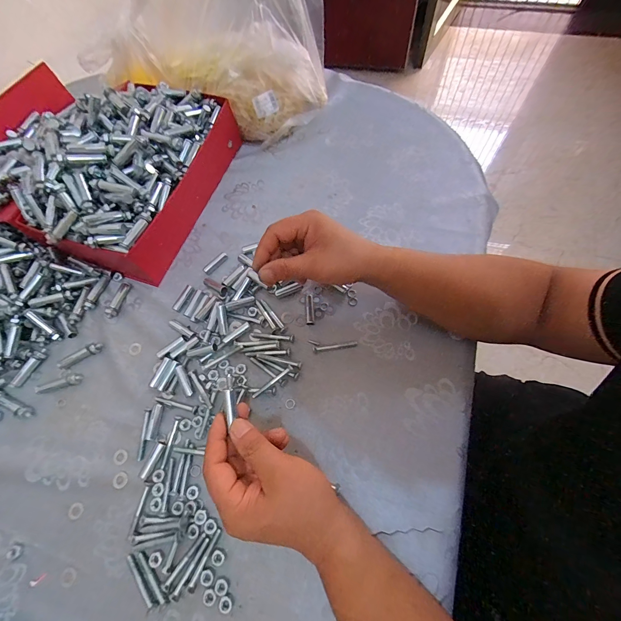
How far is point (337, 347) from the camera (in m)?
0.386
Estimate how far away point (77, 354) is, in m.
0.394
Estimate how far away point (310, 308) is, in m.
0.403
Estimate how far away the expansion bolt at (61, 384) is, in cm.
38.3
